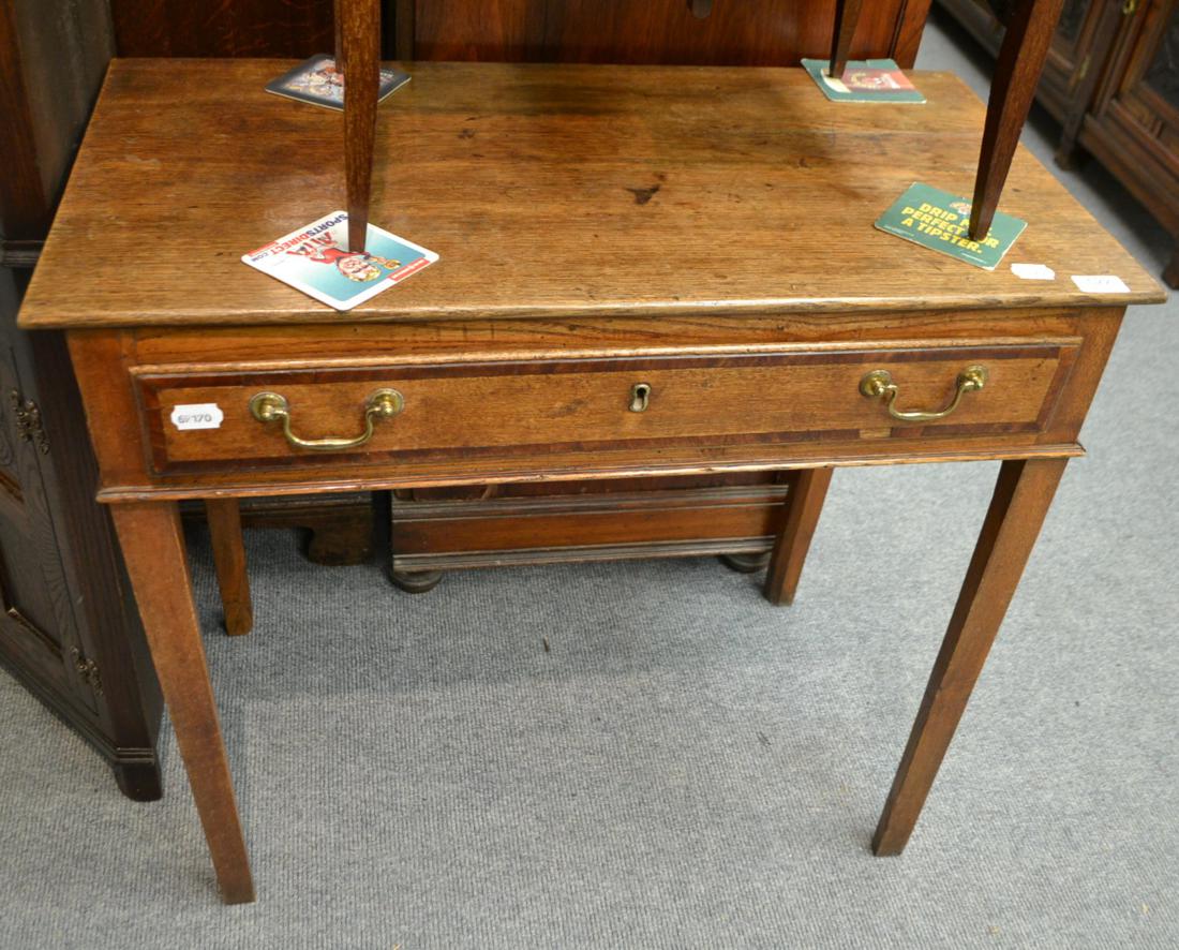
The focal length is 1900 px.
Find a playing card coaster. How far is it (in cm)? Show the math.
Pixel: (337, 263)
Edges: (242, 258), (431, 263)
Size in pixels = sqrt((431 - 242)^2 + (263 - 258)^2) = 189 px
Actual size ≈ 13.3 cm
Distance = focal length * actual size / size in pixels = 1900 * 13.3 / 189 = 133.7 cm
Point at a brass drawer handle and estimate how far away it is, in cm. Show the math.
Pixel: (330, 444)
Edges: (255, 418), (403, 407)
Size in pixels = sqrt((403 - 255)^2 + (418 - 407)^2) = 148 px
Actual size ≈ 10.5 cm
Distance = focal length * actual size / size in pixels = 1900 * 10.5 / 148 = 134.8 cm
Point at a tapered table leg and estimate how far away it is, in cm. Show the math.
Pixel: (185, 679)
Edges: (139, 505), (242, 902)
Size in pixels = sqrt((242 - 139)^2 + (902 - 505)^2) = 410 px
Actual size ≈ 31.7 cm
Distance = focal length * actual size / size in pixels = 1900 * 31.7 / 410 = 146.9 cm
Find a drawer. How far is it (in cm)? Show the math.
Pixel: (593, 405)
Edges: (148, 419), (1060, 384)
Size in pixels = sqrt((1060 - 148)^2 + (419 - 384)^2) = 913 px
Actual size ≈ 66.3 cm
Distance = focal length * actual size / size in pixels = 1900 * 66.3 / 913 = 138.0 cm
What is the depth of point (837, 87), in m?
1.648
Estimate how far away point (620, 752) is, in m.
1.837
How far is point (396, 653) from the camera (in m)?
1.922
